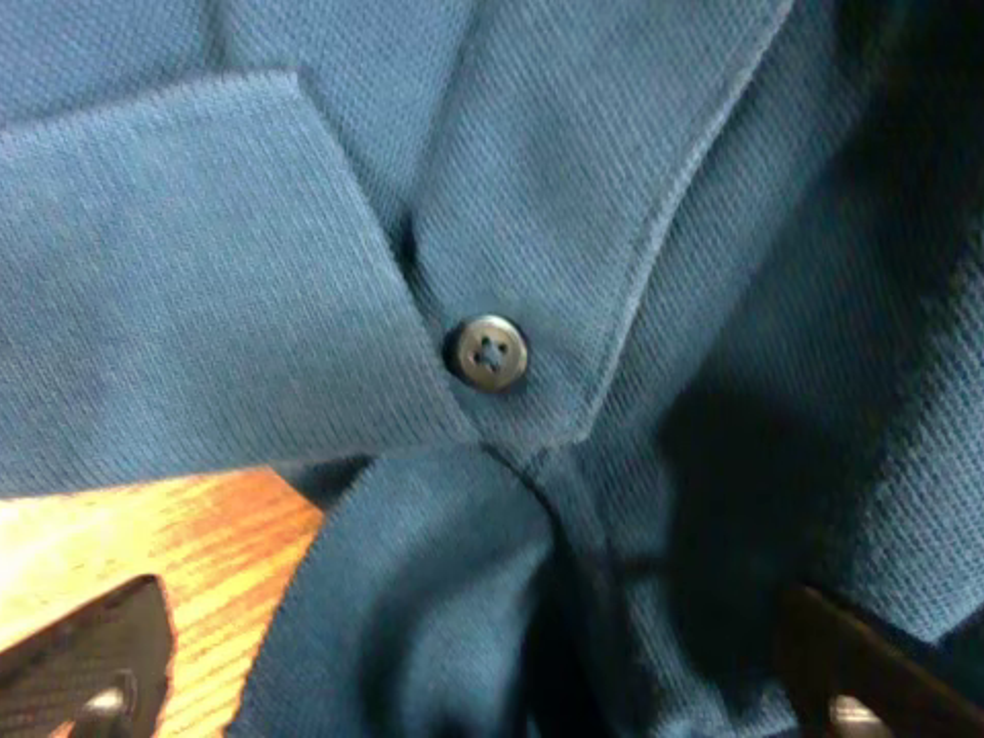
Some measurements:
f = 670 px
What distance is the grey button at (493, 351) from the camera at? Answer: 0.098 m
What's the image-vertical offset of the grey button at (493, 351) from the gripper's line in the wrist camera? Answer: Up by 0.032 m
